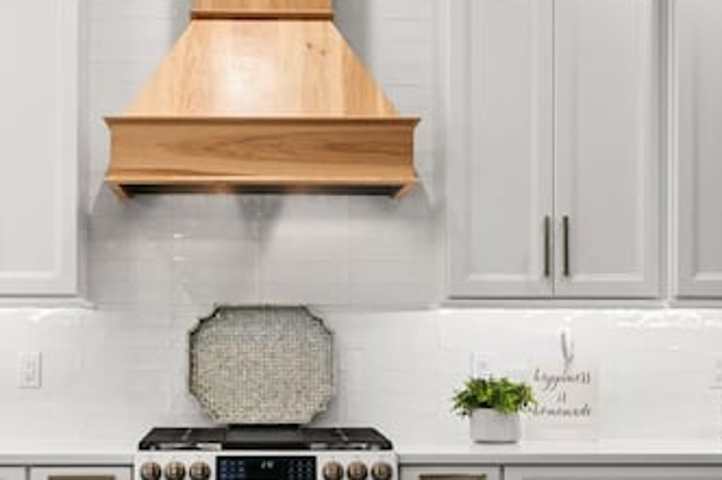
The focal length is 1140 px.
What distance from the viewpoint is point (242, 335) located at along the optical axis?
4.13 meters

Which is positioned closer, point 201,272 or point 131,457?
point 131,457

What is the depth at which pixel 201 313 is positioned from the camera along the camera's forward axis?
4148 mm

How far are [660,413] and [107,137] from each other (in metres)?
2.25

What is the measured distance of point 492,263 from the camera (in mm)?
3824

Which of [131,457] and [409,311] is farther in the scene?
[409,311]

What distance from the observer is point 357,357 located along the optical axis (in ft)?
13.7

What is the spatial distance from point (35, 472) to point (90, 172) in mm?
1171

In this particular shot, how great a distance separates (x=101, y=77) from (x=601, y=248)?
1.86 metres

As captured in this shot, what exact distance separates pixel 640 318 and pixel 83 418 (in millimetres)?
2076

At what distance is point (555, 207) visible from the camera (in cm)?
385

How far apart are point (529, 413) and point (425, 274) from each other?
0.63 meters

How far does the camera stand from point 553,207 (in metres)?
3.85

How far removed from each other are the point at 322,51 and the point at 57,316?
137 centimetres

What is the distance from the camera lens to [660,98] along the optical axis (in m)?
3.93

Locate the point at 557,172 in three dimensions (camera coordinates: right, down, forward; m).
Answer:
(0.65, -0.22, 3.86)

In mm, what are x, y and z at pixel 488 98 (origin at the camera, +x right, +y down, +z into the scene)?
(417, -463, 3867)

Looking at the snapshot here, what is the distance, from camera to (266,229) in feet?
13.7

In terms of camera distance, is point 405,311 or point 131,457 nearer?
point 131,457

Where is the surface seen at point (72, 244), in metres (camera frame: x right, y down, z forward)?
(-0.94, 0.01, 3.70)

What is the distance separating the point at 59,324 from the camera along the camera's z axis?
411cm
